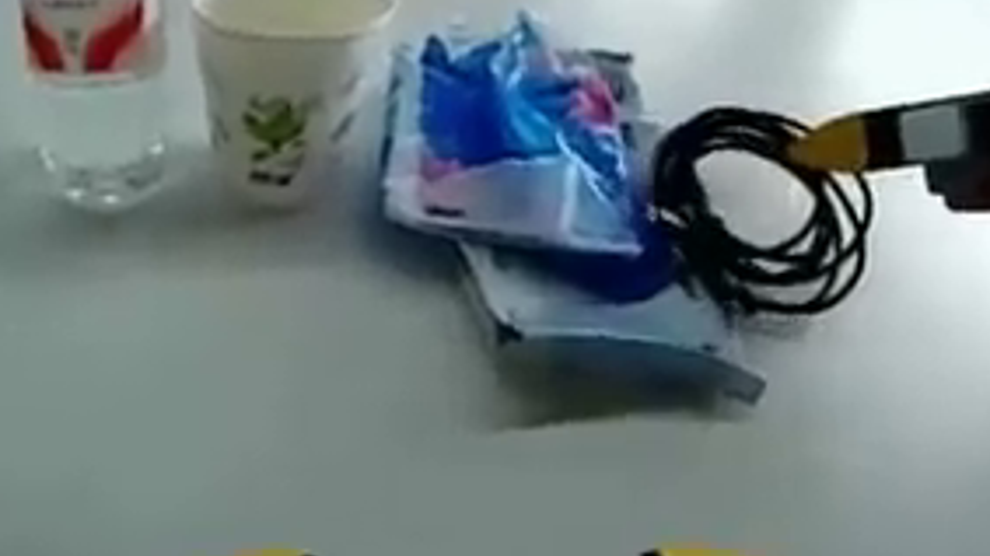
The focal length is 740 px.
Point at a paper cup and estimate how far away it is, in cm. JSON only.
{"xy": [274, 82], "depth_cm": 24.1}
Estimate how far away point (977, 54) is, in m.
0.75
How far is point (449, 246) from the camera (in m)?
0.29
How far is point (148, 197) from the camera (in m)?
0.28
